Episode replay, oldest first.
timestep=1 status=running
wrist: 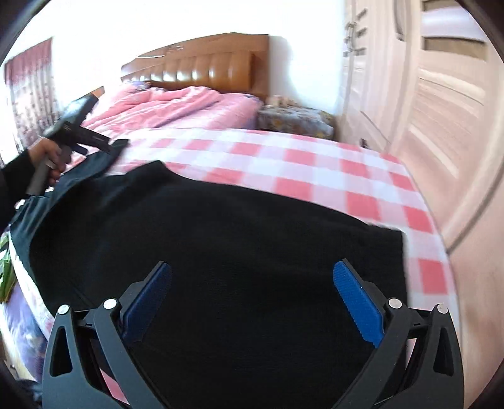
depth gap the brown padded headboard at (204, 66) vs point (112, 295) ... 46.3 in.
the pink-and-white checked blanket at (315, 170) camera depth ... 13.0 in.
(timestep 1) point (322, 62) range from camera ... 46.7 in.
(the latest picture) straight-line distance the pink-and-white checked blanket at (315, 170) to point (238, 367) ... 12.4 in.
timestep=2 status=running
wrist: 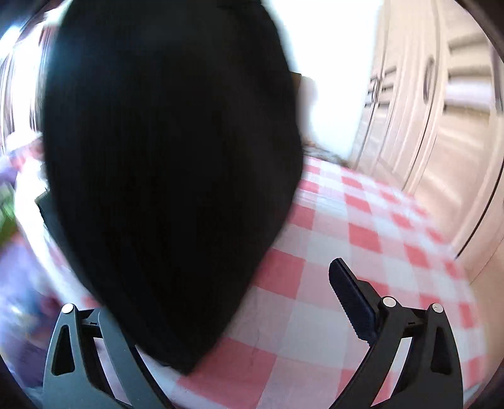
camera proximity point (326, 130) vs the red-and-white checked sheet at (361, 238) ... The red-and-white checked sheet at (361, 238).
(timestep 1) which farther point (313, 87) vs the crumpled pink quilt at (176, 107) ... Point (313, 87).
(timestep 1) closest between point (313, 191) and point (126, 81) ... Point (313, 191).
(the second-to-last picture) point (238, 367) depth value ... 4.4 in.
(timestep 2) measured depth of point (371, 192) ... 16.2 in.
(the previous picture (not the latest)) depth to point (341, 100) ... 46.5 in.
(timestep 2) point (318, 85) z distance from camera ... 56.5 in.
